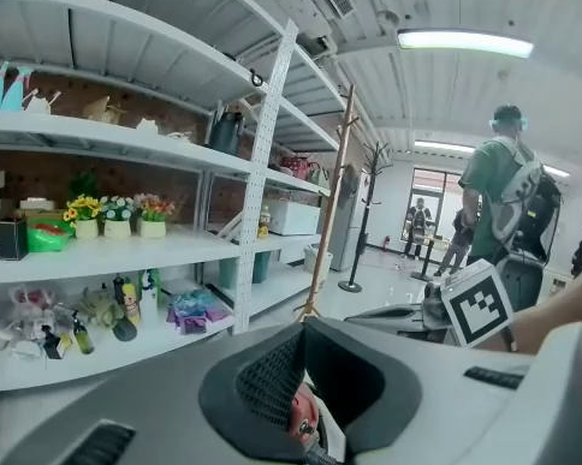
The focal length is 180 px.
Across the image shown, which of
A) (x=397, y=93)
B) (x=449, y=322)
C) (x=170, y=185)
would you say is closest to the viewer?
(x=449, y=322)

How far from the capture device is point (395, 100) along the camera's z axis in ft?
7.67

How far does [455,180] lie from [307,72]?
524.4 centimetres

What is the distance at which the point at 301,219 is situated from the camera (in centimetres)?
143.5

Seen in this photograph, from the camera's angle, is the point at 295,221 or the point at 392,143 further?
the point at 392,143

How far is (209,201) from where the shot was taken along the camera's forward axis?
51.27 inches

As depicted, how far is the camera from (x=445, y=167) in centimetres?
384.2

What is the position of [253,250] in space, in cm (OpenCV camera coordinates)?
(-21.0, 10.0, 99.4)

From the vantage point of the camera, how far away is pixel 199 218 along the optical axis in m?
1.27

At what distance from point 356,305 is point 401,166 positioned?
4584 millimetres

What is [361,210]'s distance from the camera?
2630 mm

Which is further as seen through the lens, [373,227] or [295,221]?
[373,227]

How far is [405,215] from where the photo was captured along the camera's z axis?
4.52 meters

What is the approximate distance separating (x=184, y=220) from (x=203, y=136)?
0.64 m

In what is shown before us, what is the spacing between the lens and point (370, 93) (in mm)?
2343

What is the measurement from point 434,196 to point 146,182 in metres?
5.94

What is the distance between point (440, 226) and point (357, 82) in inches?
169.00

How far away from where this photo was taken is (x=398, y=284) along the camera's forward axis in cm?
235.9

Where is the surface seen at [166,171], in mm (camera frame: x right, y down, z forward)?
(-840, -412, 1069)

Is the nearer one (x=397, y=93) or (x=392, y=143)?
(x=397, y=93)

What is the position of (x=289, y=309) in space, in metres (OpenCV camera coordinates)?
(-0.020, 0.656, 1.474)

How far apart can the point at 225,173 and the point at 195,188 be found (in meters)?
0.25

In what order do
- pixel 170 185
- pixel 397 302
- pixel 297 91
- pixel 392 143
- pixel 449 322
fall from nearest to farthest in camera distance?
pixel 449 322 → pixel 170 185 → pixel 297 91 → pixel 397 302 → pixel 392 143
